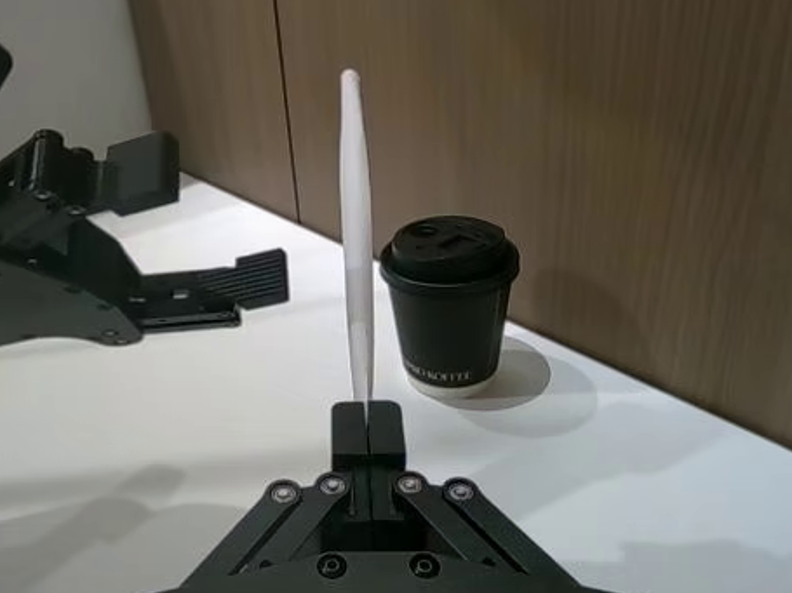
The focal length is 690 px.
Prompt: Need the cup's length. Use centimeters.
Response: About 12.0 centimeters

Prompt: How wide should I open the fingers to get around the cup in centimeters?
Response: About 7.1 centimeters

